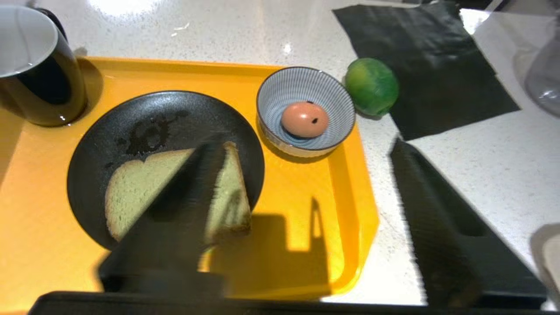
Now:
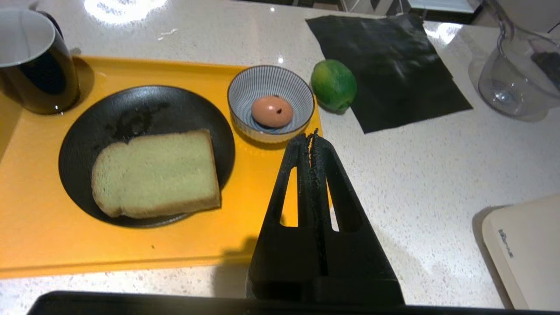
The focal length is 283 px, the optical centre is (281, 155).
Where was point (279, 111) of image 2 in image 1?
[314, 120]
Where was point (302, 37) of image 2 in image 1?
[329, 30]
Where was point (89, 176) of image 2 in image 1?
[102, 202]
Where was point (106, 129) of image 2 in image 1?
[119, 143]
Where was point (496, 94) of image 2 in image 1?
[545, 92]
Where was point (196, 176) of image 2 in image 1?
[224, 200]
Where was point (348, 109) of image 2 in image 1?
[386, 114]
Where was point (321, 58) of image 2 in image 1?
[352, 55]
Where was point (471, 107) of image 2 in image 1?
[519, 108]
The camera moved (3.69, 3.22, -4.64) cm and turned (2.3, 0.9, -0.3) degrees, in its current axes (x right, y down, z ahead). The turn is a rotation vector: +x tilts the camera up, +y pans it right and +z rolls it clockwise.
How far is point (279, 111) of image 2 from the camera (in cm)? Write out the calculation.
Same point in image 1: (314, 120)
Lens distortion: small
Without the rotation = (314, 120) rotated by (-2.3, -0.9, 0.3) degrees = (310, 132)
Shift in x = 310 - 279 = 31 px
Pixels from centre = 310 - 281 = 29 px
Depth = (focal length · move right - pixels from centre · move ahead) / shift = (283 · 3.69 - 29 · (-4.64)) / 31 = (1044.27 - (-134.56)) / 31 = 1178.83 / 31 = 38.0 cm
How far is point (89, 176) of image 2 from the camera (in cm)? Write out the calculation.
Same point in image 1: (102, 202)
Lens distortion: small
Without the rotation = (102, 202) rotated by (-2.3, -0.9, 0.3) degrees = (94, 213)
Shift in y = 213 - 176 = 37 px
Pixels from centre = 213 - 155 = 58 px
Depth = (focal length · move down - pixels from centre · move ahead) / shift = (283 · 3.22 - 58 · (-4.64)) / 37 = (911.26 - (-269.12)) / 37 = 1180.38 / 37 = 31.9 cm
